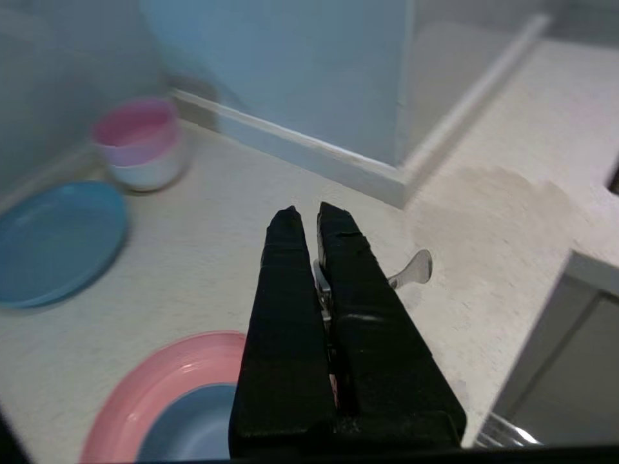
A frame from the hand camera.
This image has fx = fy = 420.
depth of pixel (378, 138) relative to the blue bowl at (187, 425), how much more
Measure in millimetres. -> about 145 millimeters
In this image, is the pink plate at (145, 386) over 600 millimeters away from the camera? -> no
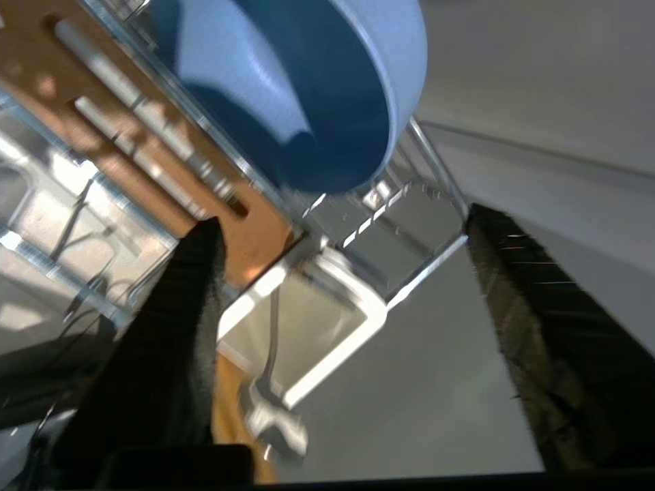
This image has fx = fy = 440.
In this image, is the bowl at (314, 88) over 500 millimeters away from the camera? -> no
